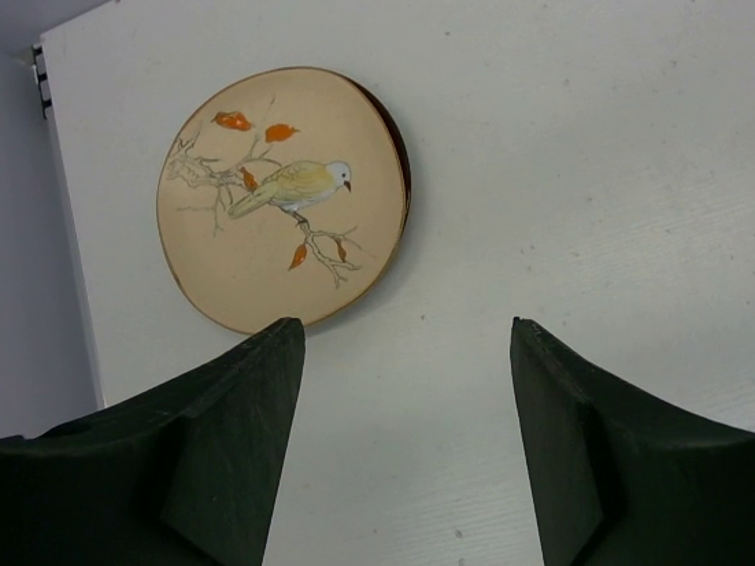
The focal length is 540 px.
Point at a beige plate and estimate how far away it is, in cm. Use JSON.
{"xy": [282, 191], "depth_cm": 41.0}
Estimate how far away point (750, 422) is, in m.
0.340
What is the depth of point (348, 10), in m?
0.439
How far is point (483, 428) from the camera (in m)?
0.378
